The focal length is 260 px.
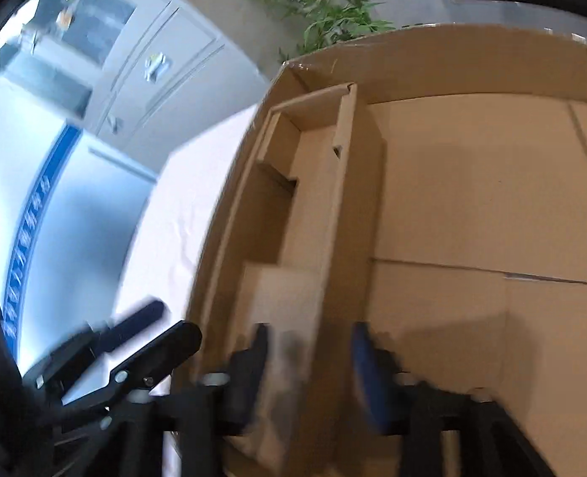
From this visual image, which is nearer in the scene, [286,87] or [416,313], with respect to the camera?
[416,313]

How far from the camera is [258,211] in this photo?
18.9cm

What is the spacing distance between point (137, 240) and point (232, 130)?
297 millimetres

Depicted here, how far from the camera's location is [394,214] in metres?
0.177

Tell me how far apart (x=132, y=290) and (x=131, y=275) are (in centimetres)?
3.6

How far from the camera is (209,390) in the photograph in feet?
0.238

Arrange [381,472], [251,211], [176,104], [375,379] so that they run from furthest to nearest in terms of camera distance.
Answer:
1. [176,104]
2. [251,211]
3. [381,472]
4. [375,379]

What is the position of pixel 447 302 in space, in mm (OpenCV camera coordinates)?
(94, 38, 134)

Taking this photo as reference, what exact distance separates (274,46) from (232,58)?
0.151 metres

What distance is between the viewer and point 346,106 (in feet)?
0.556

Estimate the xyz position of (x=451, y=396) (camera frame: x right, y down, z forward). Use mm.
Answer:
(51, 51, 61)

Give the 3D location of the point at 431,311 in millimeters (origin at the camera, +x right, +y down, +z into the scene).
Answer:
(84, 44, 138)

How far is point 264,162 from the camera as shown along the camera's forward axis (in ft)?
0.627

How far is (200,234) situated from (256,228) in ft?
0.593

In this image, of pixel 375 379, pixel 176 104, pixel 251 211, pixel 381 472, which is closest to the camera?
pixel 375 379

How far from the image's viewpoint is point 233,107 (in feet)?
1.873

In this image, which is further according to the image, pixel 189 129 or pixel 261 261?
pixel 189 129

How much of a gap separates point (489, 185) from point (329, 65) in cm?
17.8

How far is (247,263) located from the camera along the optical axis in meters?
0.176

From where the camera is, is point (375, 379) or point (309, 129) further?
point (309, 129)

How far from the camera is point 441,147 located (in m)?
0.174

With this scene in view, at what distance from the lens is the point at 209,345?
0.153 m

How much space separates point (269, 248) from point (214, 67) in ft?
1.632
